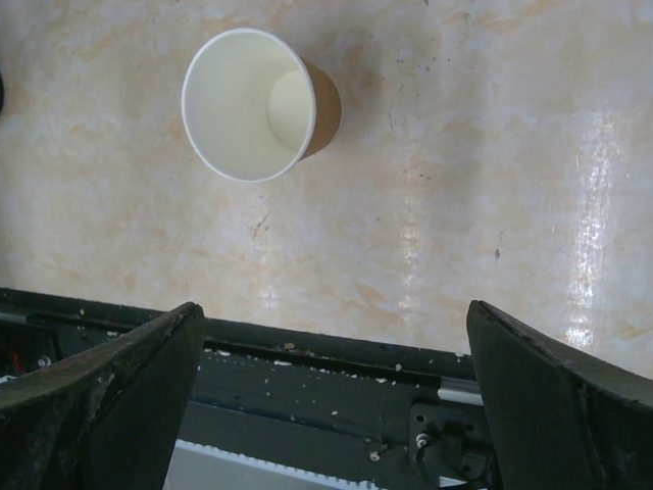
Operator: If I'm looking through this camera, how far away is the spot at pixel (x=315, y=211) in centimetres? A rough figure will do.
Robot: 36 centimeters
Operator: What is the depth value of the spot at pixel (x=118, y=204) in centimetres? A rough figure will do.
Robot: 44 centimeters
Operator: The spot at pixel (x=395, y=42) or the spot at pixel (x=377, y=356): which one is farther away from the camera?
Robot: the spot at pixel (x=377, y=356)
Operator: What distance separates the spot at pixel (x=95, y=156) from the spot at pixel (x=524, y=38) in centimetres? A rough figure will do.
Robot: 39 centimeters
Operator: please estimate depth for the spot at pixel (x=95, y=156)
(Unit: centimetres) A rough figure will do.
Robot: 43 centimeters
